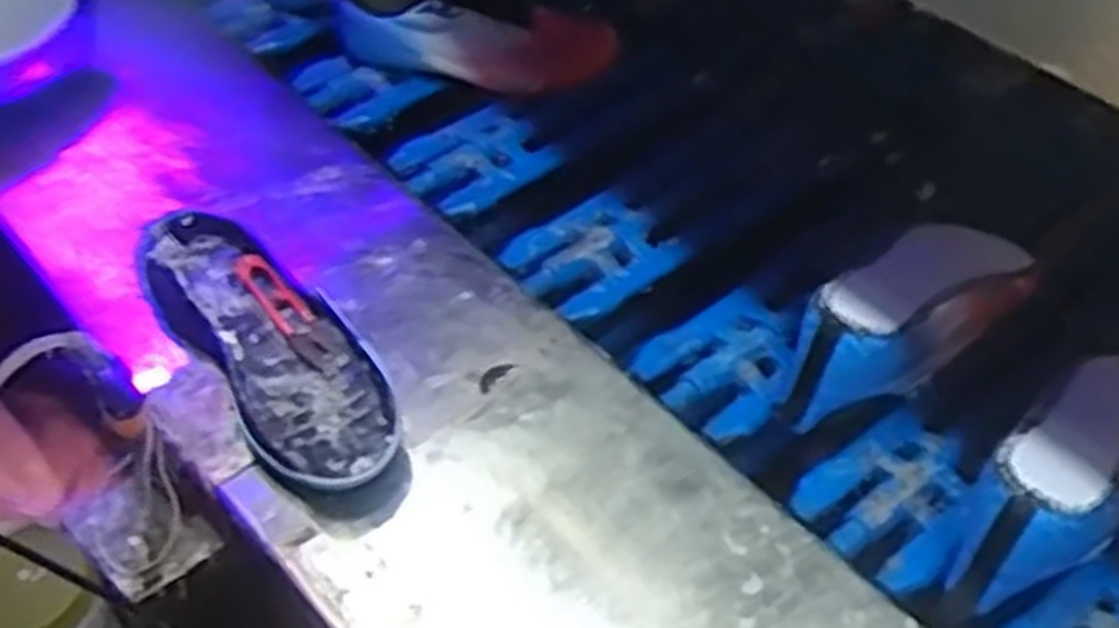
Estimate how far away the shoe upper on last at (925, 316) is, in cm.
75.6
